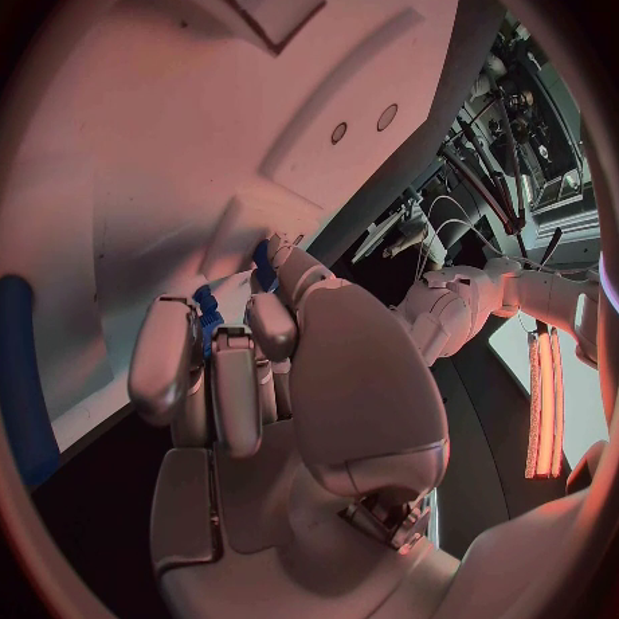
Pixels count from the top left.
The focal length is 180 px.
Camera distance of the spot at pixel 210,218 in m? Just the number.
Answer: 0.080
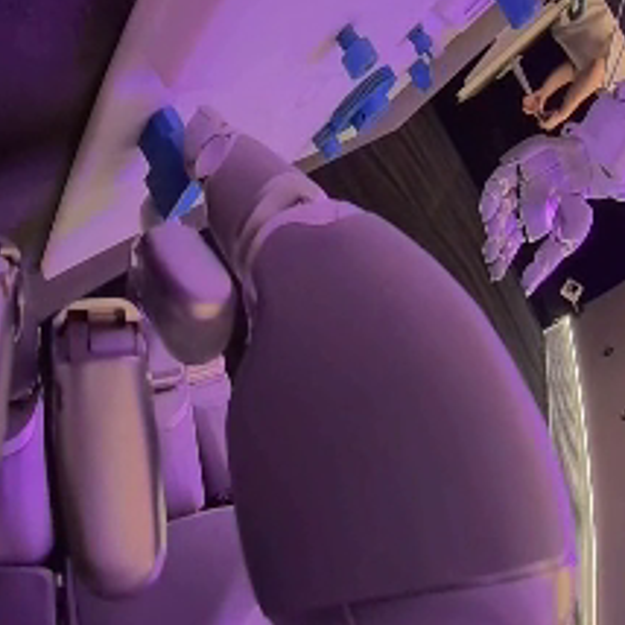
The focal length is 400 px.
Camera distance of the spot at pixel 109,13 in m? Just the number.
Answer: 0.074
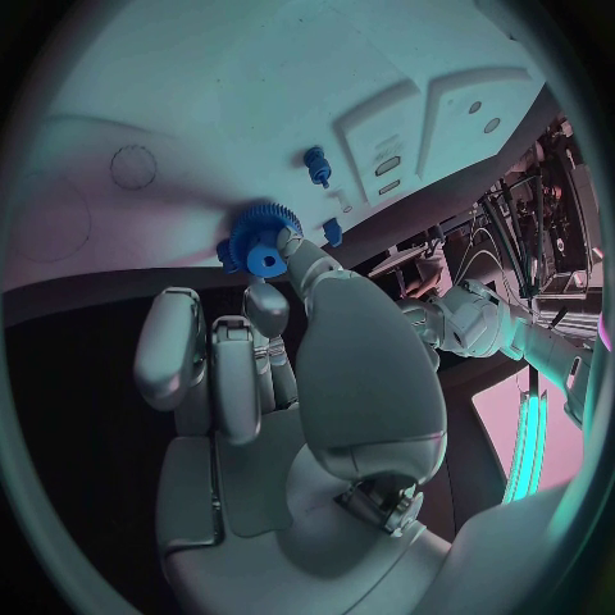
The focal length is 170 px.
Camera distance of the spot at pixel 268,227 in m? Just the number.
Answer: 0.127
